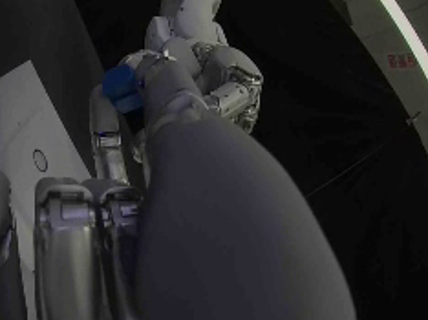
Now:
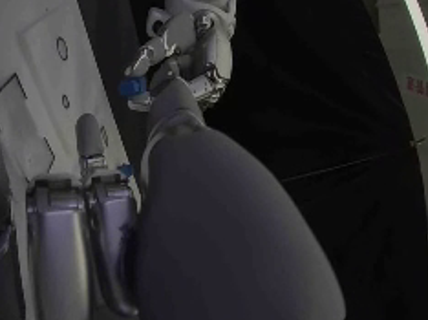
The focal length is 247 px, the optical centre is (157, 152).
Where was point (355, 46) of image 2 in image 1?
[333, 49]
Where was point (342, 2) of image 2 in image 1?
[312, 11]
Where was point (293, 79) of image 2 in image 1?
[280, 103]
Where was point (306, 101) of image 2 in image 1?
[297, 120]
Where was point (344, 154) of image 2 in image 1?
[346, 158]
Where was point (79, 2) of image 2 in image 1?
[55, 100]
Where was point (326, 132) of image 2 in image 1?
[323, 143]
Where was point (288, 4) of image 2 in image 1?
[260, 32]
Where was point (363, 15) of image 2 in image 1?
[333, 16]
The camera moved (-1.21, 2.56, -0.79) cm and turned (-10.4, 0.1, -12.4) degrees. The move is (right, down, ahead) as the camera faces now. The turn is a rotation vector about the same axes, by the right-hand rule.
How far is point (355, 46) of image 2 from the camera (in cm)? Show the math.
Same point in image 1: (333, 49)
Lens distortion: too large to triangulate
Depth ≈ 86.6 cm
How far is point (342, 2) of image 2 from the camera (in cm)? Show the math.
Same point in image 1: (312, 11)
Lens distortion: too large to triangulate
Depth ≈ 87.5 cm
